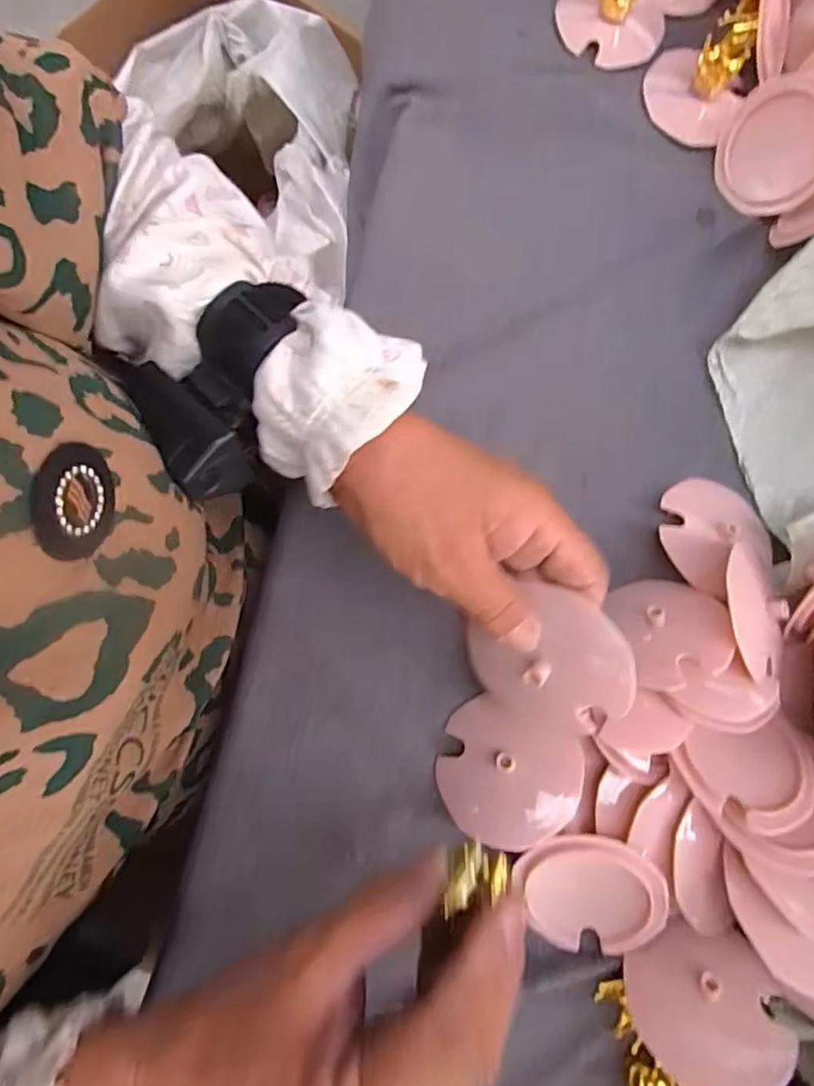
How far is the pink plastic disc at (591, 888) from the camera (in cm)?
30.2
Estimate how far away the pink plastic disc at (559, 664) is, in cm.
25.2
